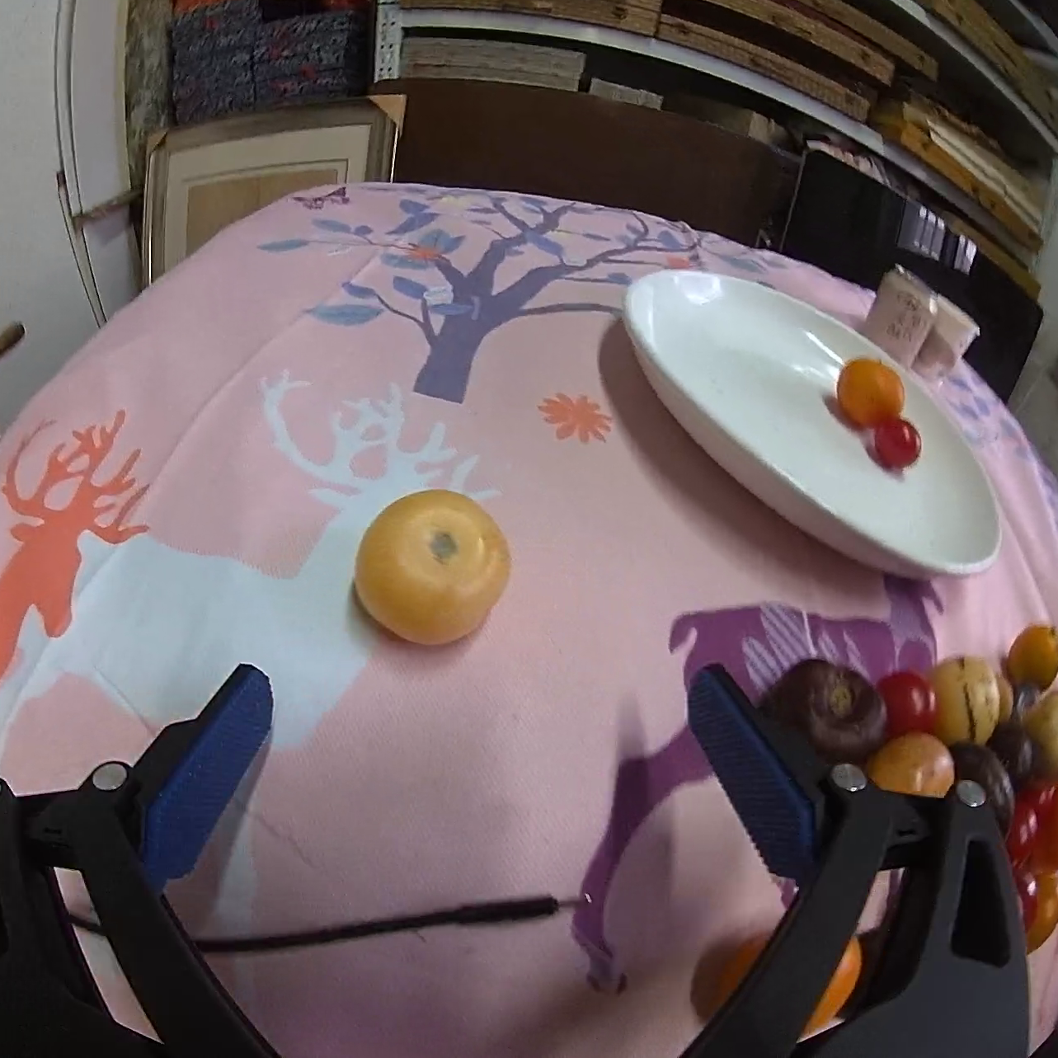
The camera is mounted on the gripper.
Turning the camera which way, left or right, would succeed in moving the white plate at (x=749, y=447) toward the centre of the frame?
Right.
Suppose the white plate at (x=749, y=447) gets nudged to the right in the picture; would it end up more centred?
No.
